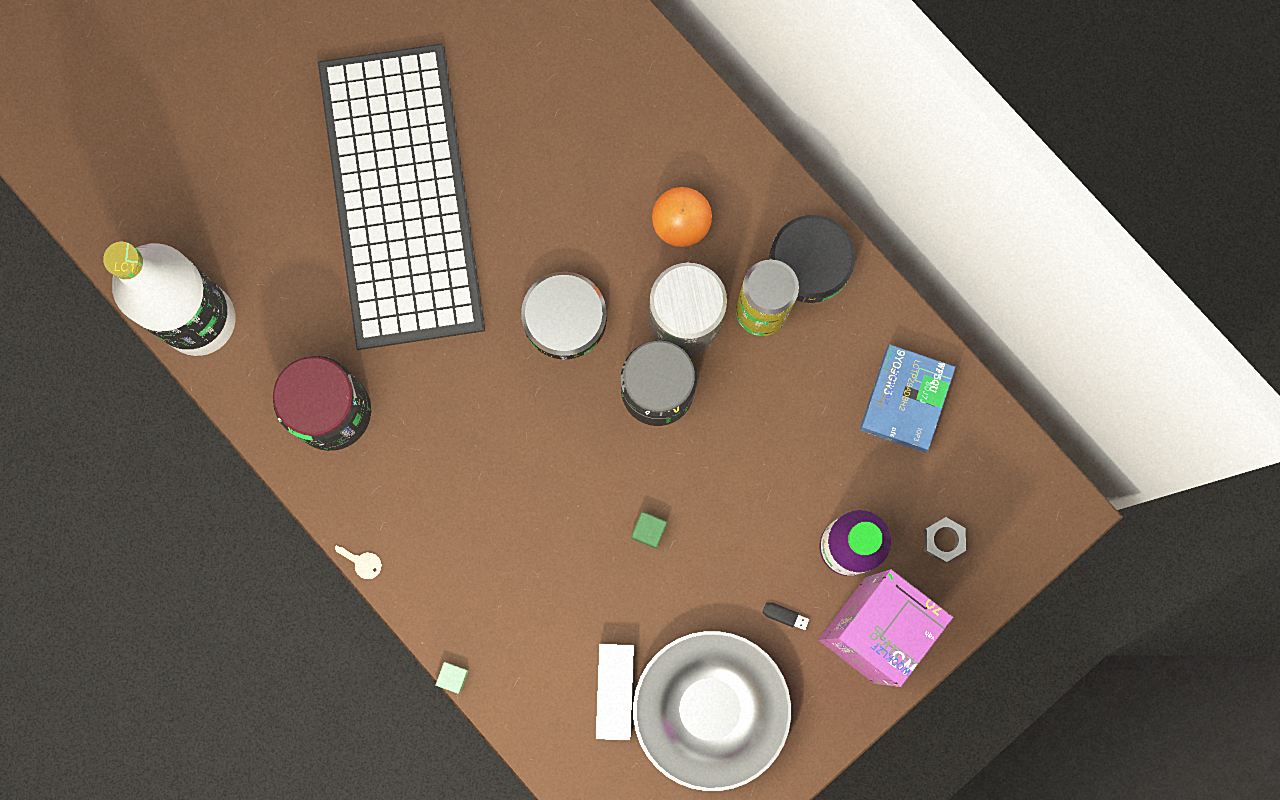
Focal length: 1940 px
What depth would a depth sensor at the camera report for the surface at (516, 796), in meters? 2.54
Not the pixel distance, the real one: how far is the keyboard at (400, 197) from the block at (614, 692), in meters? 0.54
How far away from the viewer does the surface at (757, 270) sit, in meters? 1.84
